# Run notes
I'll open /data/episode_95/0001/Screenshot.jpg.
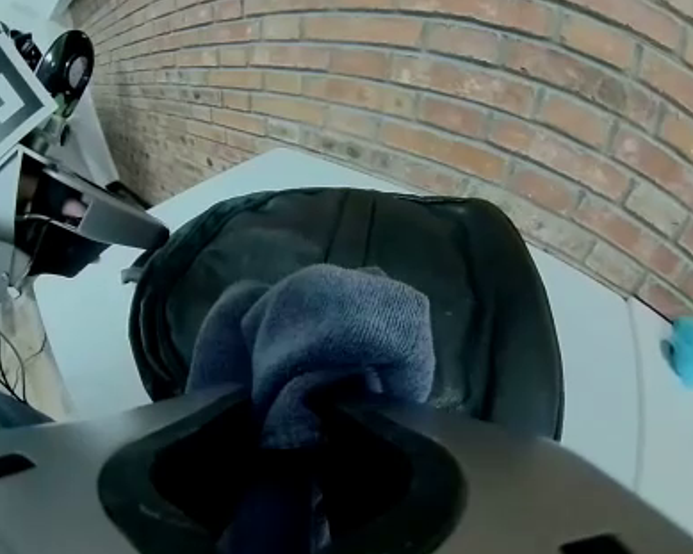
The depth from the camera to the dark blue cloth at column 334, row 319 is 98 mm.
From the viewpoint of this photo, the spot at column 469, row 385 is 138 mm away.
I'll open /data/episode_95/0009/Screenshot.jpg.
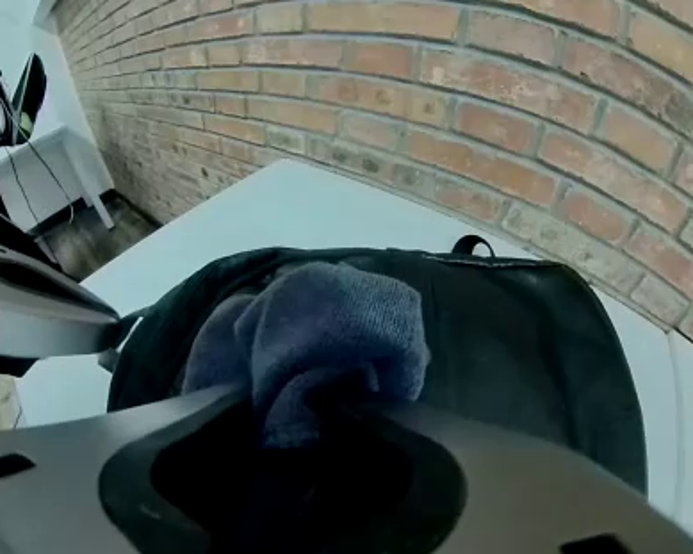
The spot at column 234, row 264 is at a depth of 207 mm.
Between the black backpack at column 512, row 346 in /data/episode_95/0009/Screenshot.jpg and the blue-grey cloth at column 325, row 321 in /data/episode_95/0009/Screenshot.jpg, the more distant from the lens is the black backpack.
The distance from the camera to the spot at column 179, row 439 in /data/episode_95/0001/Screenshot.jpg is 56 mm.
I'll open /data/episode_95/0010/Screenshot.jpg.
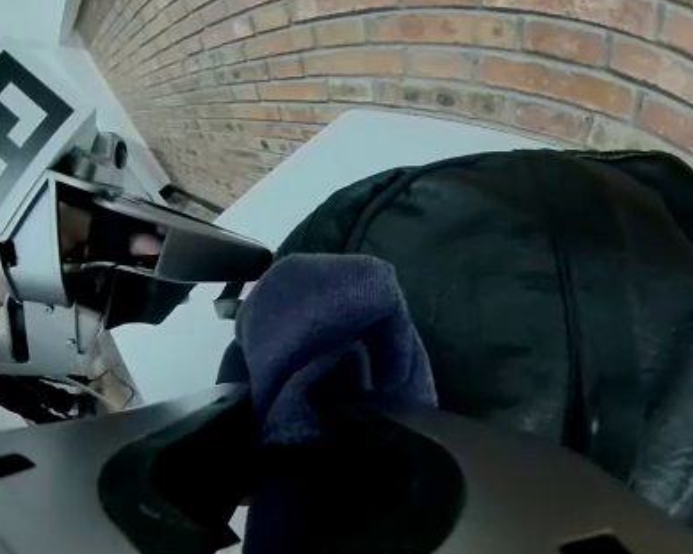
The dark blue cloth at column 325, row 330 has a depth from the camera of 91 mm.
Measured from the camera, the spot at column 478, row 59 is 328 mm away.
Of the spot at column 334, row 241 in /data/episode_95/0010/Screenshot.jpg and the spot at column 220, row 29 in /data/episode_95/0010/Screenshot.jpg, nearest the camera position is the spot at column 334, row 241 in /data/episode_95/0010/Screenshot.jpg.
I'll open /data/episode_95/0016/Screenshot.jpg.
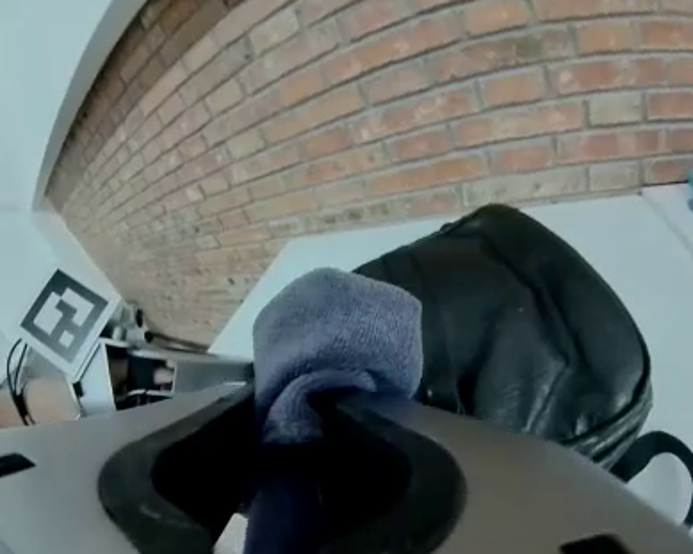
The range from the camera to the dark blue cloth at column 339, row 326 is 94 mm.
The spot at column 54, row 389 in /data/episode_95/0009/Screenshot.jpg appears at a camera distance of 175 mm.
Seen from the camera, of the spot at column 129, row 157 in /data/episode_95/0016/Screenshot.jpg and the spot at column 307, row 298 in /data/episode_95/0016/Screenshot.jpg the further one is the spot at column 129, row 157 in /data/episode_95/0016/Screenshot.jpg.
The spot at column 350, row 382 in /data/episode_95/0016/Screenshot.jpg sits 93 mm from the camera.
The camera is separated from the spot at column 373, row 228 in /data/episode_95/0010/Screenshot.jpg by 184 mm.
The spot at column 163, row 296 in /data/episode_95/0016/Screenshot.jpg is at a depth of 1292 mm.
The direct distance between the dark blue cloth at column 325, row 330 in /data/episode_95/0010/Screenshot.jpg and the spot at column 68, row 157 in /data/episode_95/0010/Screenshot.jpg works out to 131 mm.
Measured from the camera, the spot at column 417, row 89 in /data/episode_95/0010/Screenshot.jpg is 418 mm away.
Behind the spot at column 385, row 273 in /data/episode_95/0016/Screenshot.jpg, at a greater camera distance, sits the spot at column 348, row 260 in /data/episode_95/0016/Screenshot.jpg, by 265 mm.
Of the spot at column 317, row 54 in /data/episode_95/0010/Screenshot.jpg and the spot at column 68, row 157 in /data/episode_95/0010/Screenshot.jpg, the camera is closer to the spot at column 68, row 157 in /data/episode_95/0010/Screenshot.jpg.
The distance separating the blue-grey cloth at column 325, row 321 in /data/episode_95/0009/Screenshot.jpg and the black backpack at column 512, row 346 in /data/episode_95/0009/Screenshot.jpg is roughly 114 mm.
